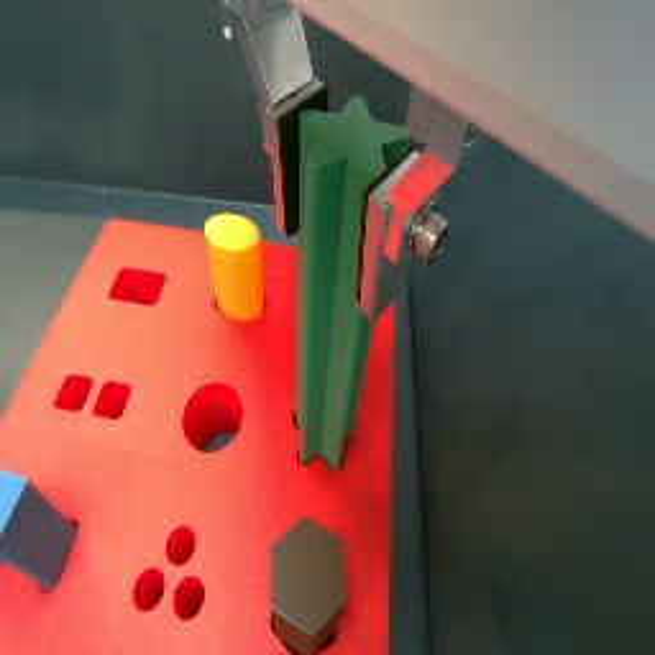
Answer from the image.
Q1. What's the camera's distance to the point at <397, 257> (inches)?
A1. 4.5 in.

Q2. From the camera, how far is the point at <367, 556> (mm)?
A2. 207 mm.

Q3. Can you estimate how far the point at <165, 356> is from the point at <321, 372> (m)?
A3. 0.124 m.

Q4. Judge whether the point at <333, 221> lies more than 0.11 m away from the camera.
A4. Yes.

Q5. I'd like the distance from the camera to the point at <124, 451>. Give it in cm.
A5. 22.6 cm.

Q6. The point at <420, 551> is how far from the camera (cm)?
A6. 25.5 cm.

